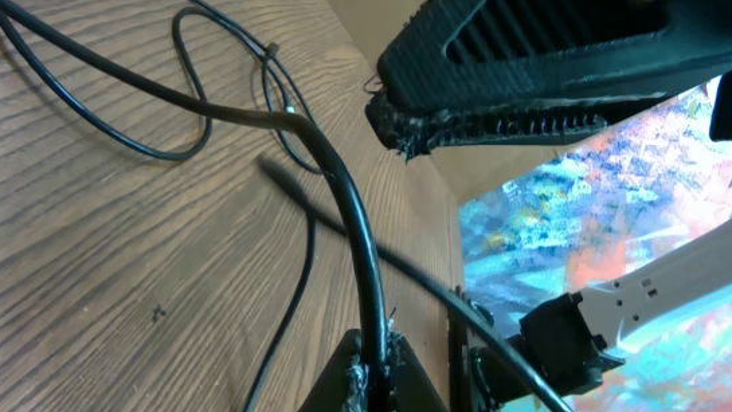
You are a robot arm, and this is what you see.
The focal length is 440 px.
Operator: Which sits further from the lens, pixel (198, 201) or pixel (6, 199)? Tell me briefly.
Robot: pixel (198, 201)
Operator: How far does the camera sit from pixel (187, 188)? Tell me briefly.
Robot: Its depth is about 285 millimeters.
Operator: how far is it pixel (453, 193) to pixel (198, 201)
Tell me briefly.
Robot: About 779 millimeters apart.
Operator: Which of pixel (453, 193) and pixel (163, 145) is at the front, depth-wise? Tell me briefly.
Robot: Pixel (163, 145), by the look of it.
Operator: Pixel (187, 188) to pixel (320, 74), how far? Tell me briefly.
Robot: The distance is about 371 millimeters.
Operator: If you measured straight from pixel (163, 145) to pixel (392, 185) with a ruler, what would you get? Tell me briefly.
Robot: I'd say 396 millimeters.
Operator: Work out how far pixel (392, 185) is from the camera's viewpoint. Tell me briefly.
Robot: Around 643 millimeters.
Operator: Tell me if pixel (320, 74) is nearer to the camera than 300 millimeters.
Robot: no
